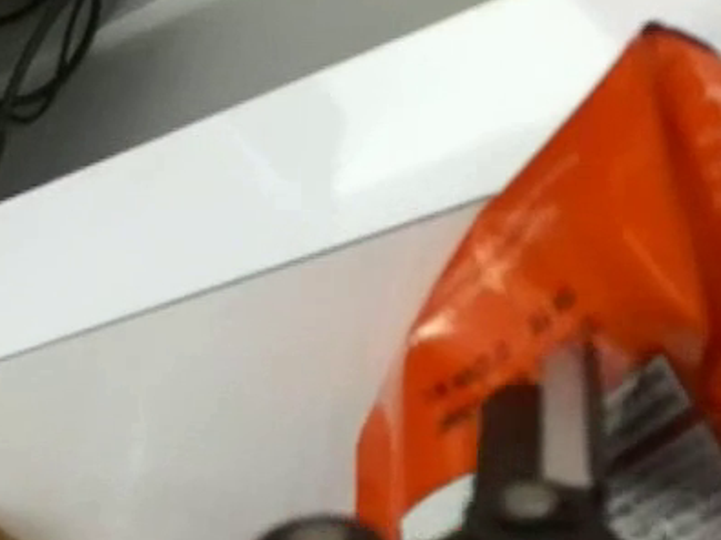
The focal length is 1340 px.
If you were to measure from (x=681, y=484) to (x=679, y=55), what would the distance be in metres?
0.050

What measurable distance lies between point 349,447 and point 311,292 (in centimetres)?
5.0

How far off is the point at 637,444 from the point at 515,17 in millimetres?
74

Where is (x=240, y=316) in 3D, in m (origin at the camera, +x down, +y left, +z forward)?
(0.007, 0.018, 0.216)

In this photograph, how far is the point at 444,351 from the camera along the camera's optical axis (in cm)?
17.3

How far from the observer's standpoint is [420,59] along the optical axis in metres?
0.208

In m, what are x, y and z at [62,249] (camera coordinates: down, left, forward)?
(-0.004, 0.051, 0.246)

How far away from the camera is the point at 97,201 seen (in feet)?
0.808

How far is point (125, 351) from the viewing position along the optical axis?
23.2cm

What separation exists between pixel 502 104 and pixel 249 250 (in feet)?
0.154

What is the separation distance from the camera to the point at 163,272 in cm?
22.3

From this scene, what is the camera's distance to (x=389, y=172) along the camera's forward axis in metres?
0.199

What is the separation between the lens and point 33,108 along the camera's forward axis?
2.517 ft

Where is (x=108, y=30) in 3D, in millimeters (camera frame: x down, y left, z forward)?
(-131, 135, 762)

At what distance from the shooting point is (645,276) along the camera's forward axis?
0.154 meters

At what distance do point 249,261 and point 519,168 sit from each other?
1.92 inches

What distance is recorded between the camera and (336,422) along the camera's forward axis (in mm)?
241
